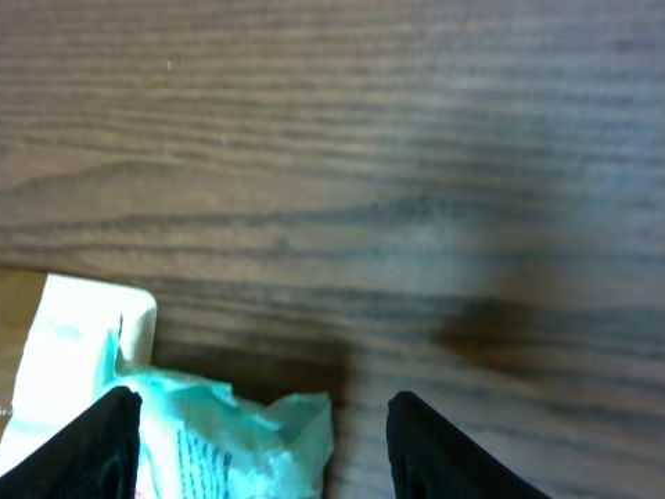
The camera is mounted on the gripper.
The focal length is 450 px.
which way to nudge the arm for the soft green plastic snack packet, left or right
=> left
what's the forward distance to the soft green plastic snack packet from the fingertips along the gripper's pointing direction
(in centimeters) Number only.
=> 0.5
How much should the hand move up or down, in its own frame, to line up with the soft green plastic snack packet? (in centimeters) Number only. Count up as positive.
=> -1.7
